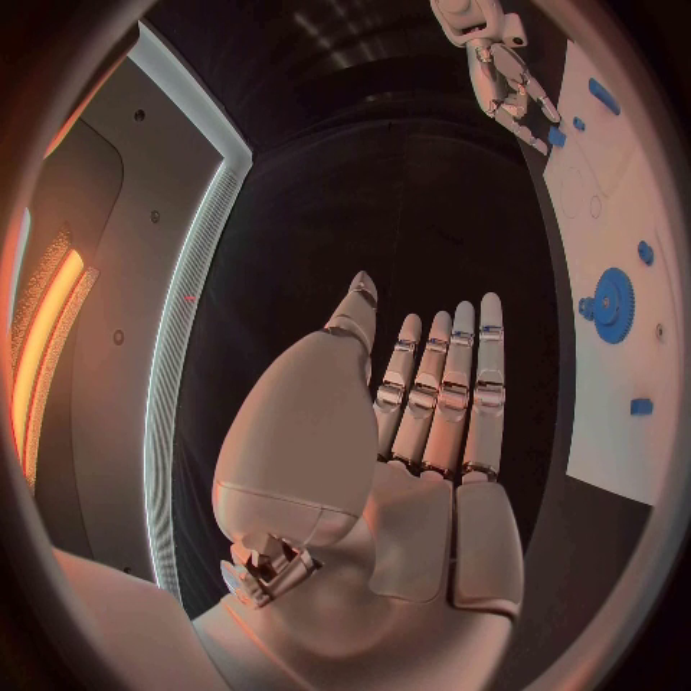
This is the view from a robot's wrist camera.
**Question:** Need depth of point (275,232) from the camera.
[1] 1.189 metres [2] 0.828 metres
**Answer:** [2]

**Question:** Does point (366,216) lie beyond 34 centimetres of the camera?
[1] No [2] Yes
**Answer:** [2]

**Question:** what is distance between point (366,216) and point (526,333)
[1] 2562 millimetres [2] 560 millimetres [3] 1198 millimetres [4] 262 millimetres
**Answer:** [2]

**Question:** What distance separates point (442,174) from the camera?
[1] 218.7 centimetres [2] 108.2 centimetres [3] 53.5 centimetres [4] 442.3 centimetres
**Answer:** [3]

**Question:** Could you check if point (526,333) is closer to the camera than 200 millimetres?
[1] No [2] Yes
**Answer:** [1]

